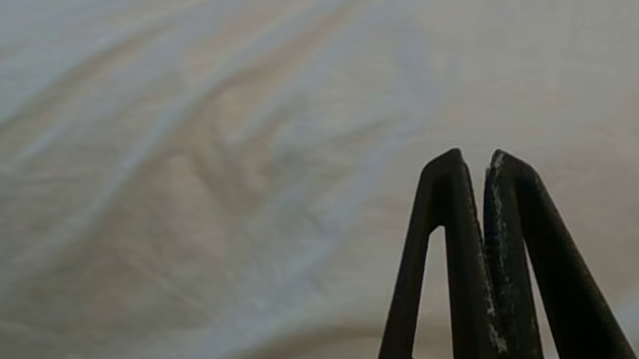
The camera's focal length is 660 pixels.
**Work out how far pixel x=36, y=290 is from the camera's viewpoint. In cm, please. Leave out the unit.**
42.3

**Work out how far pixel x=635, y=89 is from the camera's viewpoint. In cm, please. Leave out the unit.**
33.4

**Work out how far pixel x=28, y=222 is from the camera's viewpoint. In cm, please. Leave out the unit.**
41.4

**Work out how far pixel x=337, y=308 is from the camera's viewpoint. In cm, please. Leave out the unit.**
35.2

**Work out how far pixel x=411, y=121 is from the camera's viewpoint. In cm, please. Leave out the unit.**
35.9

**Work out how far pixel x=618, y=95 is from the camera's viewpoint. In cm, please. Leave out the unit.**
33.5

